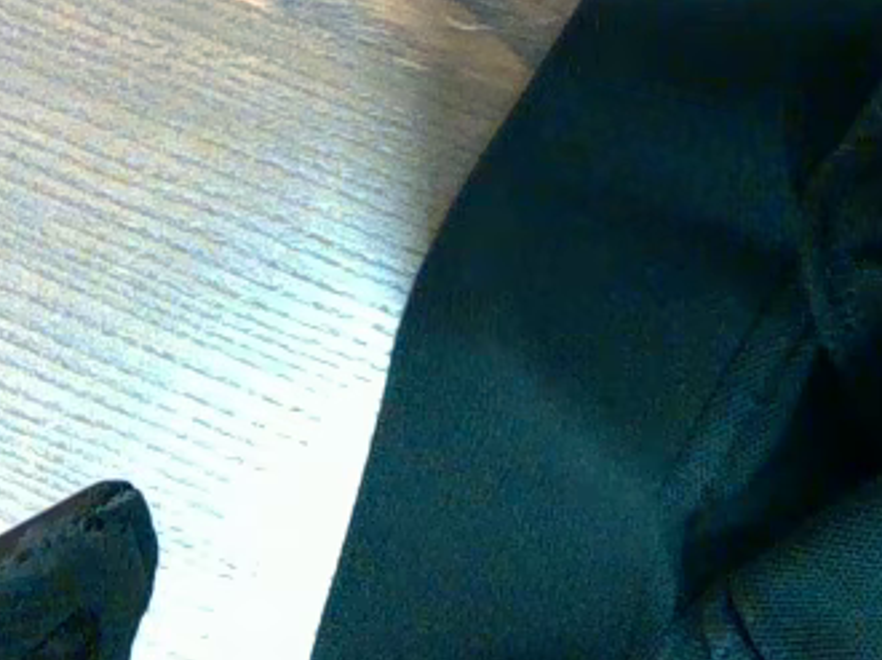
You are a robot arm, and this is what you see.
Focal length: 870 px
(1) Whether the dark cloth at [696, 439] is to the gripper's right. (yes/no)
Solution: yes
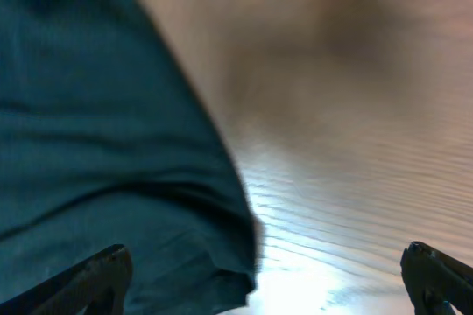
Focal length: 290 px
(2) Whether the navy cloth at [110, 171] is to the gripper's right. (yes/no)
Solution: no
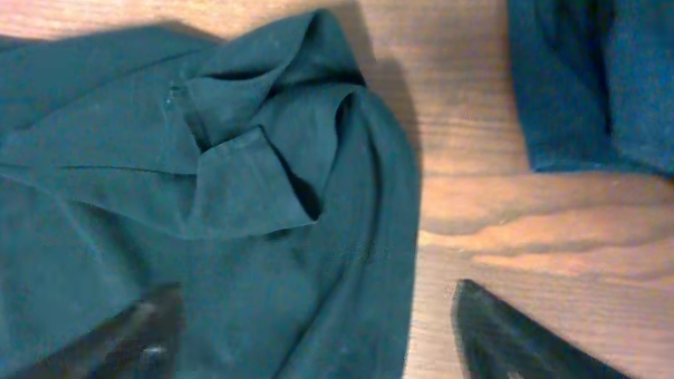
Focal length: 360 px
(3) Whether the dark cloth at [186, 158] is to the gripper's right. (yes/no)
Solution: no
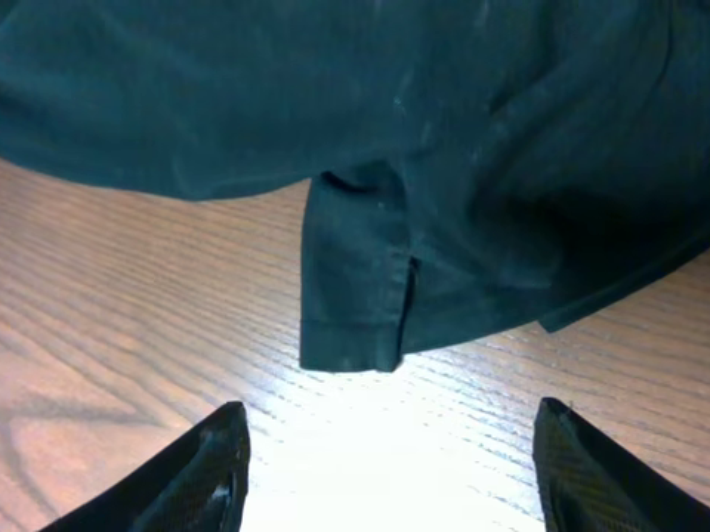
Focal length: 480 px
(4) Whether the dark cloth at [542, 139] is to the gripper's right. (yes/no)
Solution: yes
